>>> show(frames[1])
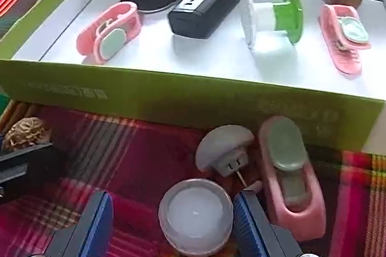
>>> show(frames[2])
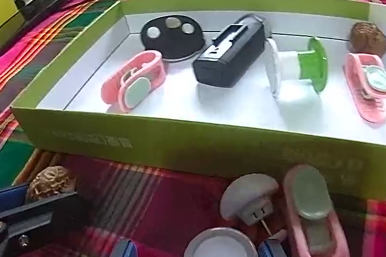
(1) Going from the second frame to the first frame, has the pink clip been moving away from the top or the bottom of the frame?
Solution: the bottom
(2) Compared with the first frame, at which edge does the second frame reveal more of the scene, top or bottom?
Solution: top
